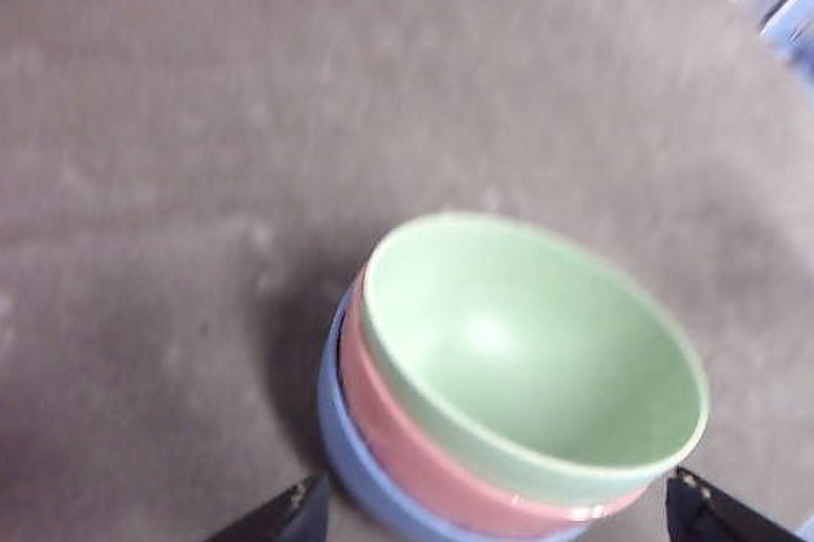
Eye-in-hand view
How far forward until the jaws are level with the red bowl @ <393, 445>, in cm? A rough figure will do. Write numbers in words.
twelve centimetres
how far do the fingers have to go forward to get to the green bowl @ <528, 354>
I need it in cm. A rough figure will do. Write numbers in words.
twenty-four centimetres
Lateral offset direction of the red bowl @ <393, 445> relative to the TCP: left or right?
left
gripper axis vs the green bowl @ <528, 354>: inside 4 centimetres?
nope
